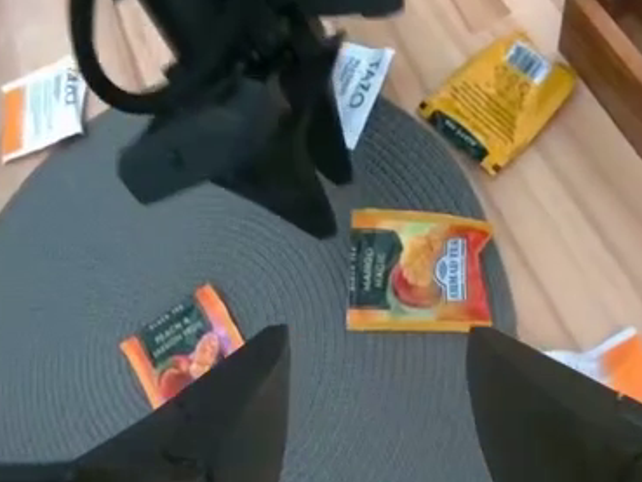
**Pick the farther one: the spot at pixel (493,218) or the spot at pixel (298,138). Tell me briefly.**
The spot at pixel (493,218), it's more distant.

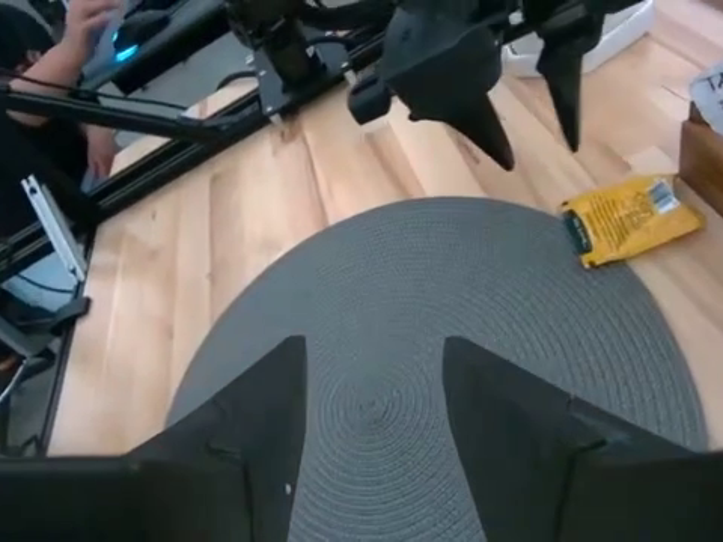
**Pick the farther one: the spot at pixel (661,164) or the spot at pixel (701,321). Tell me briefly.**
The spot at pixel (661,164), it's more distant.

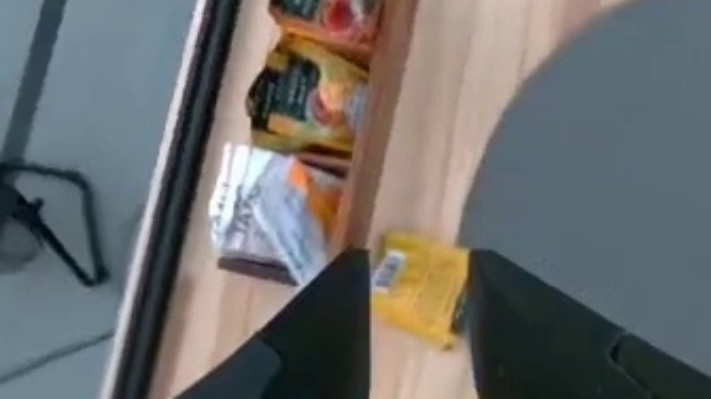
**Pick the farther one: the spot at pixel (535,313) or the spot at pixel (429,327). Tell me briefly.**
The spot at pixel (429,327), it's more distant.

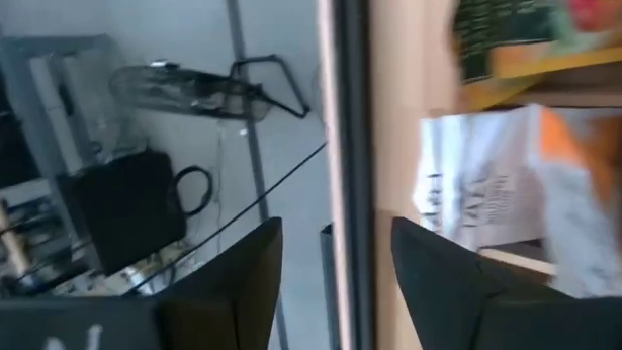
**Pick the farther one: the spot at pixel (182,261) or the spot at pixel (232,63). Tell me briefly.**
The spot at pixel (182,261), it's more distant.

